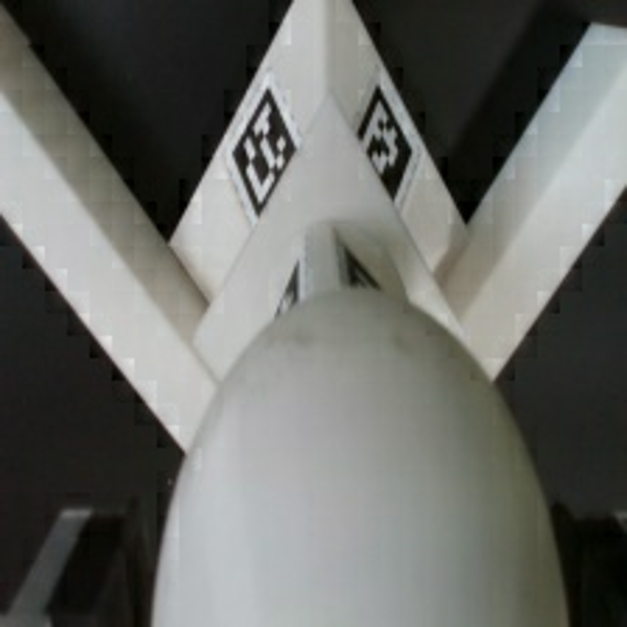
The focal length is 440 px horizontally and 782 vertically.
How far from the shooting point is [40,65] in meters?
0.163

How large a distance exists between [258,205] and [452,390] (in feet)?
0.383

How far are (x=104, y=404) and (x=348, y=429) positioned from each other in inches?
6.94

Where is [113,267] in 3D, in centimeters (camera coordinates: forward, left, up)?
(15.3, 7.0, 0.8)

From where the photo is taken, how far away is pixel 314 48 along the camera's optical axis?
156 mm

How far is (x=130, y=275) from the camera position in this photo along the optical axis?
154 mm

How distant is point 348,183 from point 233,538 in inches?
3.04

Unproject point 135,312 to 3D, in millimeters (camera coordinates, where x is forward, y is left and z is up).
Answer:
(157, 64, -1)

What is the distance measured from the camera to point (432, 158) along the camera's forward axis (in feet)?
0.595

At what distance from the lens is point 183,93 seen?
0.561 ft

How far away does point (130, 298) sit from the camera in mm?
156

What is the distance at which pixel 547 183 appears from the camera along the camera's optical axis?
0.158 meters

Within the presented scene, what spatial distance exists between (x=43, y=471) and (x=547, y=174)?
0.224 metres

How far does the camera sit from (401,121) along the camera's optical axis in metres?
0.168

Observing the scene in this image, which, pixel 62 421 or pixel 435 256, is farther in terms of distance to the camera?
pixel 62 421

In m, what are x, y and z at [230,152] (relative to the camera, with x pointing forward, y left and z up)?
(0.169, 0.033, 0.034)

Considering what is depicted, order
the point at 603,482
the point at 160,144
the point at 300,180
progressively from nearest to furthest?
the point at 300,180
the point at 160,144
the point at 603,482

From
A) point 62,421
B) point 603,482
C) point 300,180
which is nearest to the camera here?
point 300,180

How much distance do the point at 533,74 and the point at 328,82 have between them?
0.084 m

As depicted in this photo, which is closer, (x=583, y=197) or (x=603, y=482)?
(x=583, y=197)

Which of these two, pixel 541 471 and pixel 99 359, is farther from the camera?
pixel 541 471

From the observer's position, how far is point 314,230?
0.115m

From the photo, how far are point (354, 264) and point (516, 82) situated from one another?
12.1 centimetres
